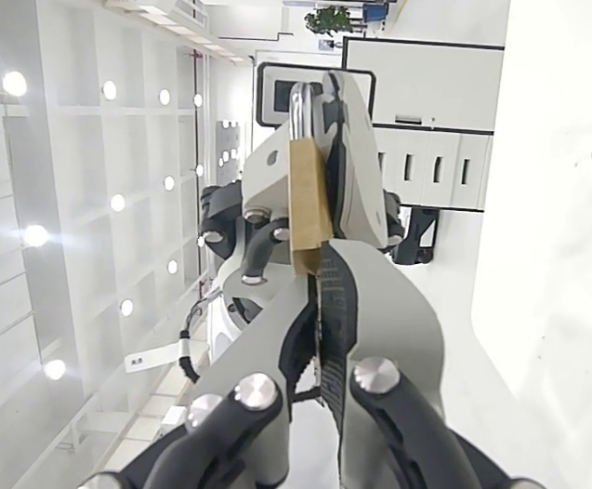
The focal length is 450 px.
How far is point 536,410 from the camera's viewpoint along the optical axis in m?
0.411

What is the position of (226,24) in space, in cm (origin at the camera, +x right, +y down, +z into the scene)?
(-91.1, -297.0, 615.5)

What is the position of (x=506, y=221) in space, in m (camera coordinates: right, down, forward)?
(0.239, -0.025, 0.502)

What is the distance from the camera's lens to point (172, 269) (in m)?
5.962

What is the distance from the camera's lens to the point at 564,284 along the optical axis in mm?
367

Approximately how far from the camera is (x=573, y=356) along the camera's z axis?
347mm

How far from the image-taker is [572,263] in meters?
0.357

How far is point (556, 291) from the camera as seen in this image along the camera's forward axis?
0.383 meters

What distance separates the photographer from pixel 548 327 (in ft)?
1.280

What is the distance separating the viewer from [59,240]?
160.39 inches

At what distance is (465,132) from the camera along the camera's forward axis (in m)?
1.954

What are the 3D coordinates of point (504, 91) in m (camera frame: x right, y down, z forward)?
(0.242, -0.176, 0.520)

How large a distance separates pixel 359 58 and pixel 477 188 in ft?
2.511
